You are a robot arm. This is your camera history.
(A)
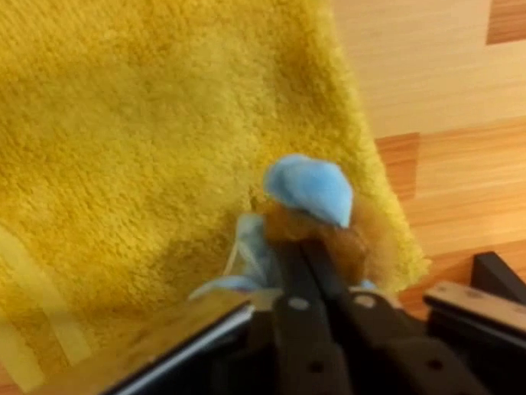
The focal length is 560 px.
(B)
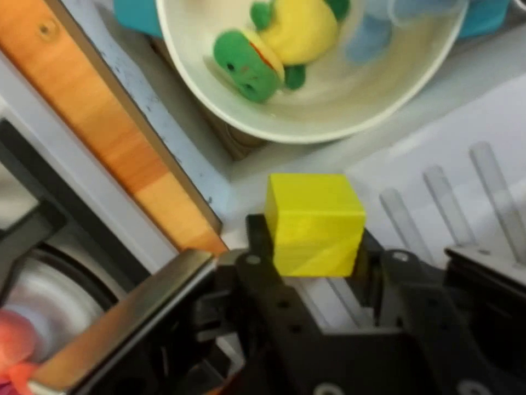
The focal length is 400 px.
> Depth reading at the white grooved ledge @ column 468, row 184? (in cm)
16.2 centimeters.
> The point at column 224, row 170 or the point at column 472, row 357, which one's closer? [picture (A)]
The point at column 472, row 357.
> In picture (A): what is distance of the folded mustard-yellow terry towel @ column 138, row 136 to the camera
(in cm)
19.6 centimeters.
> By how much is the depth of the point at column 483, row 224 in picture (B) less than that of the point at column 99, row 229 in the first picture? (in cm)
3.8 centimeters.
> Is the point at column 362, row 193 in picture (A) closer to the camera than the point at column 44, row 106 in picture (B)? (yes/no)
No.
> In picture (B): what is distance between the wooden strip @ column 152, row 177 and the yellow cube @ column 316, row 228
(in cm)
7.0 centimeters.
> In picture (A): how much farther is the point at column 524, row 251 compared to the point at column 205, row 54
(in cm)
8.1 centimeters.
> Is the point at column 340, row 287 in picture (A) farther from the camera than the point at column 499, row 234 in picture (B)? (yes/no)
No.
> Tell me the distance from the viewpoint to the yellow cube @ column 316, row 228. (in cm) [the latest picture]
14.0 centimeters.
